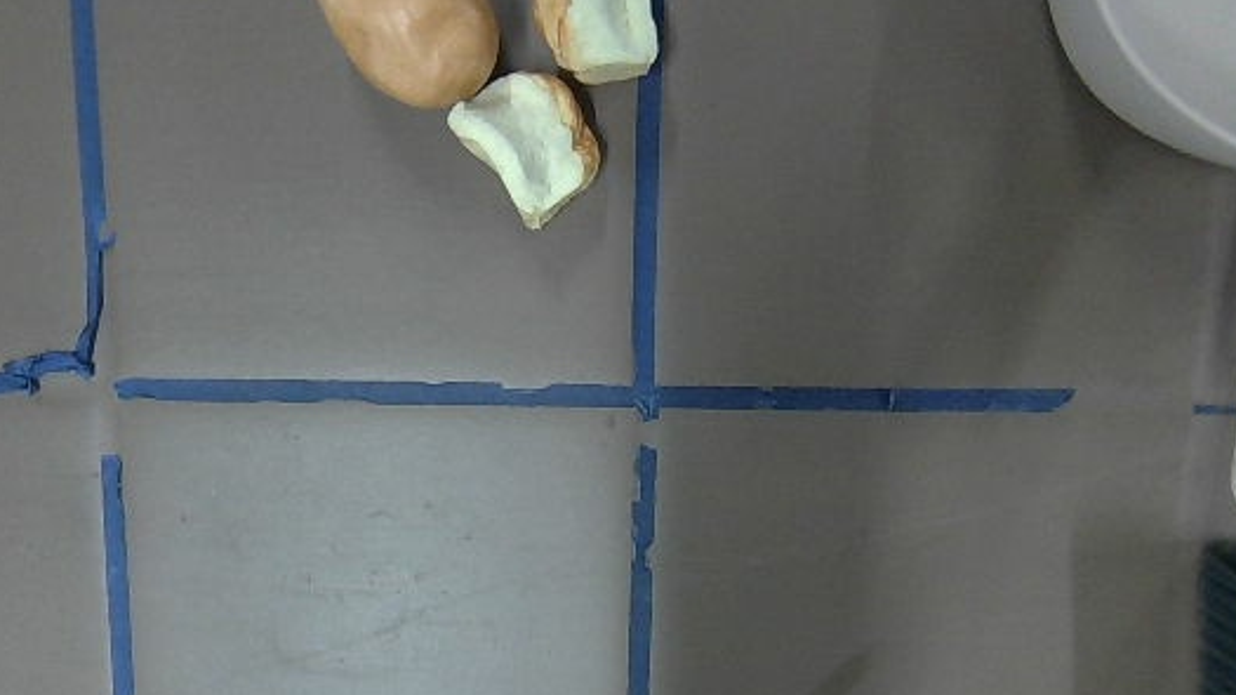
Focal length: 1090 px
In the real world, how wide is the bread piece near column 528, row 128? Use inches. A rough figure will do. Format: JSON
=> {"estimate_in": 2}
